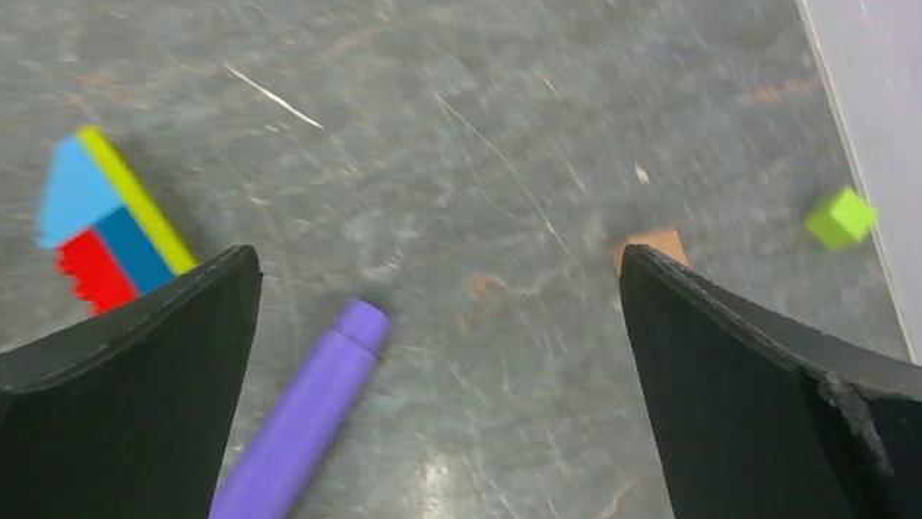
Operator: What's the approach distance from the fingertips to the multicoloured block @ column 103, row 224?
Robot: Estimated 0.101 m.
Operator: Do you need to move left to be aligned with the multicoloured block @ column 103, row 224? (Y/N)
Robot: Y.
